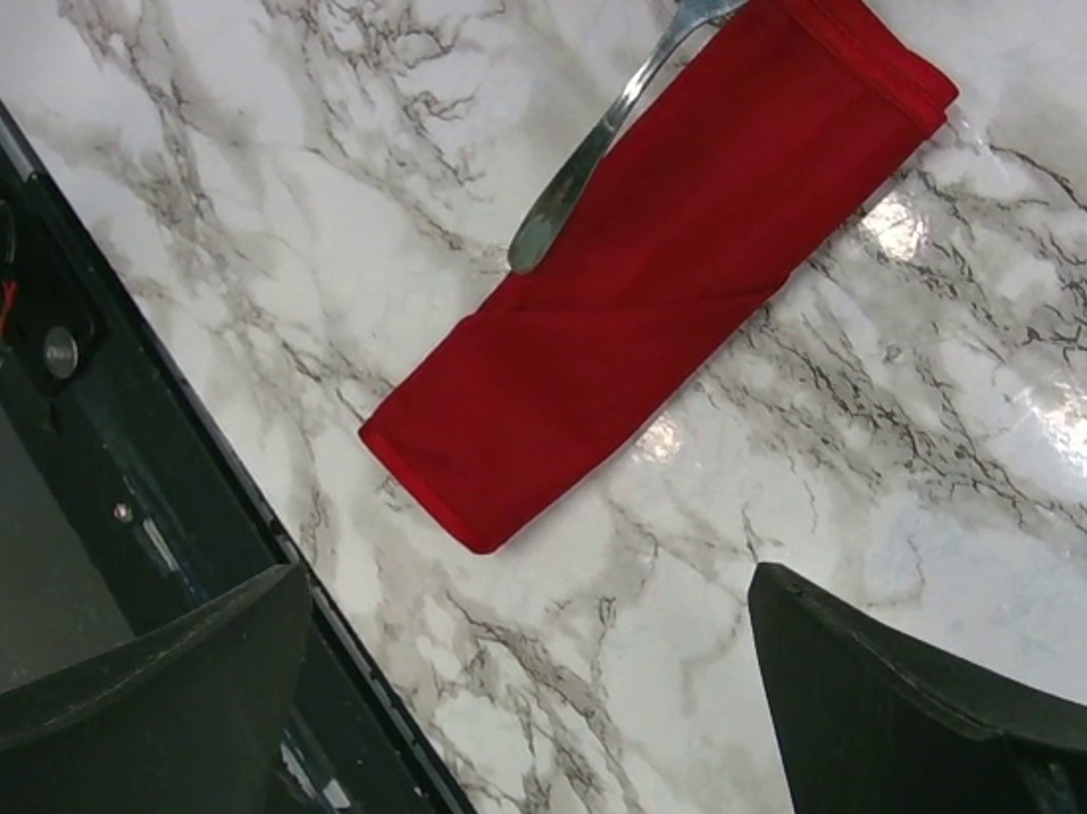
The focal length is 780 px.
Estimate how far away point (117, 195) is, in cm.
42.7
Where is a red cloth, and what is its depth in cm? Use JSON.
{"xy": [804, 103], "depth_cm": 25.8}
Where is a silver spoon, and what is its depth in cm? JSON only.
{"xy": [549, 212], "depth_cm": 30.2}
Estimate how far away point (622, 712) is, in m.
0.336
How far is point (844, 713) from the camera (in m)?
0.101
